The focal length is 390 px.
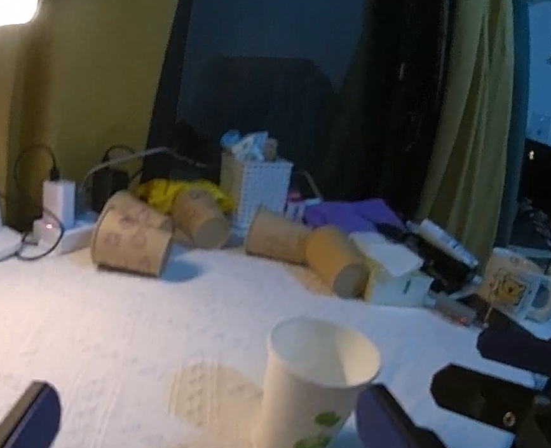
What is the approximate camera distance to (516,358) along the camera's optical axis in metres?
0.179

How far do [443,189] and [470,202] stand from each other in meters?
0.096

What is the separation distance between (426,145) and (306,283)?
887 mm

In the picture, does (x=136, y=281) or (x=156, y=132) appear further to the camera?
(x=156, y=132)

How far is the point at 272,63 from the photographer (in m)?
0.850

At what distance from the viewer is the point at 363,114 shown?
1285 mm

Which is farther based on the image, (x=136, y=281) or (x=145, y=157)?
(x=145, y=157)

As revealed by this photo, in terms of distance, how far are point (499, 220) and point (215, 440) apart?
1218 millimetres

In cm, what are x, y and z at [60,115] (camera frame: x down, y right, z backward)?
(-16.1, -28.7, -46.7)

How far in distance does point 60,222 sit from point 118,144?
16.6cm

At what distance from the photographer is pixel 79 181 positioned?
1.717 feet

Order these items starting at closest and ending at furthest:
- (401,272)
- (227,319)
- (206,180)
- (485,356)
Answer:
(485,356), (227,319), (401,272), (206,180)

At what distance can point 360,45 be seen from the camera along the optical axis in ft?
3.945

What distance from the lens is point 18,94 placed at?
410 mm

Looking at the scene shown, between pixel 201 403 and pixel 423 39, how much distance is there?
4.197ft

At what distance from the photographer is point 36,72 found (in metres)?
0.428

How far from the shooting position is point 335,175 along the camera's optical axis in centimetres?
125.8

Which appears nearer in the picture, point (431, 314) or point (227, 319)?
point (227, 319)

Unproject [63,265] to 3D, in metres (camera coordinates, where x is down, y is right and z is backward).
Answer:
(0.045, -0.252, -0.414)

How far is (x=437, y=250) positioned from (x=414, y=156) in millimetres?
655

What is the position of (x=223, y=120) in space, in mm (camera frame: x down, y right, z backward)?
(-212, -100, -773)

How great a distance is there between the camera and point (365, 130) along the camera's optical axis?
4.230 feet

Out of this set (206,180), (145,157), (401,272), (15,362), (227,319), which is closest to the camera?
(15,362)
